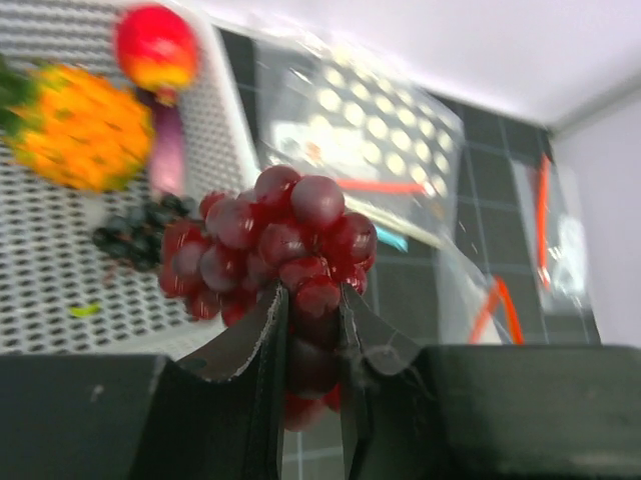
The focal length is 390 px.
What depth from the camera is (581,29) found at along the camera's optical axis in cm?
58.8

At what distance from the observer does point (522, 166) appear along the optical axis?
0.711 metres

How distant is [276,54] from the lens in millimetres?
527

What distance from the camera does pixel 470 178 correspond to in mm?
638

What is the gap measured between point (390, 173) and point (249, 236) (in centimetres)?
43.3

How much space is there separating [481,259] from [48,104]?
1.830 feet

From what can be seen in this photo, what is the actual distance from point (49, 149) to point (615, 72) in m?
0.851

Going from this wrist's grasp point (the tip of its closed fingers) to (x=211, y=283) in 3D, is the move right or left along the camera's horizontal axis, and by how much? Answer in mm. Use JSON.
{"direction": "left", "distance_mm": 42}

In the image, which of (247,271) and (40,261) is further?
(40,261)

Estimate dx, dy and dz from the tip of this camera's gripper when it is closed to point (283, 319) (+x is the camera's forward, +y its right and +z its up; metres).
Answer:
(-0.043, -0.007, -0.003)

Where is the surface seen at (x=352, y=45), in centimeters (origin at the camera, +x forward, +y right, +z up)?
(58.5, 4.6, 29.5)

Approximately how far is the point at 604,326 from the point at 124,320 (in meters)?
0.755

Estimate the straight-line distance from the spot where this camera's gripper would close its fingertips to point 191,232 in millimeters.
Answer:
69

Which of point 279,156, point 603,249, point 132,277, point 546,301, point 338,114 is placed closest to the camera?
point 132,277

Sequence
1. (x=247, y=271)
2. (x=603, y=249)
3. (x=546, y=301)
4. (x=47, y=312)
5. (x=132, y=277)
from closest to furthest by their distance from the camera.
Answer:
(x=247, y=271), (x=47, y=312), (x=132, y=277), (x=546, y=301), (x=603, y=249)

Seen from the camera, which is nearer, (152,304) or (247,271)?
(247,271)

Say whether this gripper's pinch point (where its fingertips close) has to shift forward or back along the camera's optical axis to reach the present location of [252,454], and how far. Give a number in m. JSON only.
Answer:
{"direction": "back", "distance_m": 0.084}

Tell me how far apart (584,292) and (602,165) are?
0.252 m

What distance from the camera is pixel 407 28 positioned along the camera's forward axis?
569 mm

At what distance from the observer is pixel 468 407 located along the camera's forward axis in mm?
31

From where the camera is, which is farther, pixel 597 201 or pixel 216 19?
pixel 597 201

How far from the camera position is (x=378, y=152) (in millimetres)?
557

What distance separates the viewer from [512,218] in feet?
2.154

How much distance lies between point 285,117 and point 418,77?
275mm

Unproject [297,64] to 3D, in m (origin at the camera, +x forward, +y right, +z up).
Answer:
(0.536, -0.032, 0.243)

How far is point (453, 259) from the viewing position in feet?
1.867

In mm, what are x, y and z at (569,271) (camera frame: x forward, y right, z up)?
(661, 421, -50)
